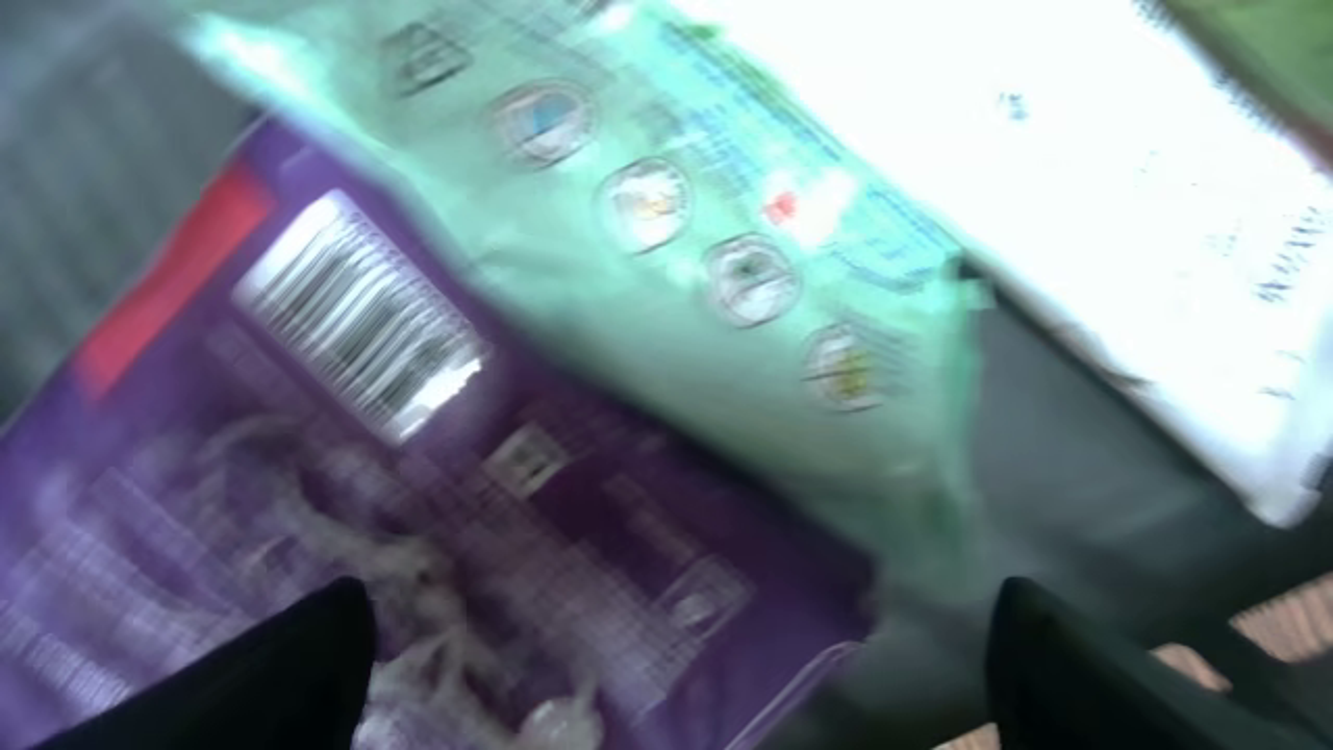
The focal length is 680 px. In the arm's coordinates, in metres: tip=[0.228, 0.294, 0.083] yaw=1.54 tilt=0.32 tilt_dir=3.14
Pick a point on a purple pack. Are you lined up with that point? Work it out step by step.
Purple pack: pixel (298, 428)
Going straight down, the gripper lands at: (664, 561)
Error right in the image ≈ -0.062 m
Error up in the image ≈ 0.022 m
Image right, in the arm's axes = (cos(yaw), sin(yaw)) = (cos(1.54), sin(1.54)) = (0.031, 1.000)
Image up, in the arm's axes = (-sin(yaw), cos(yaw)) = (-1.000, 0.031)
Move = error right × image right + error up × image up = -0.062 × (0.031, 1.000) + 0.022 × (-1.000, 0.031) = (-0.024, -0.061) m
Target = tip + move = (0.228, 0.294) + (-0.024, -0.061) = (0.204, 0.233) m
Length of the move = √((-0.024)² + (-0.061)²) = 0.066 m
Lined up (within 0.02 m)? 0.066 ≥ 0.02, so no
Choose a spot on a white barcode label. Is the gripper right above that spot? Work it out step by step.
White barcode label: pixel (336, 292)
Going straight down, the gripper lands at: (664, 561)
Error right in the image ≈ -0.053 m
Error up in the image ≈ 0.044 m
Image right, in the arm's axes = (cos(yaw), sin(yaw)) = (cos(1.54), sin(1.54)) = (0.031, 1.000)
Image up, in the arm's axes = (-sin(yaw), cos(yaw)) = (-1.000, 0.031)
Move = error right × image right + error up × image up = -0.053 × (0.031, 1.000) + 0.044 × (-1.000, 0.031) = (-0.046, -0.052) m
Target = tip + move = (0.228, 0.294) + (-0.046, -0.052) = (0.182, 0.242) m
Length of the move = √((-0.046)² + (-0.052)²) = 0.069 m
Lined up (within 0.02 m)? 0.069 ≥ 0.02, so no
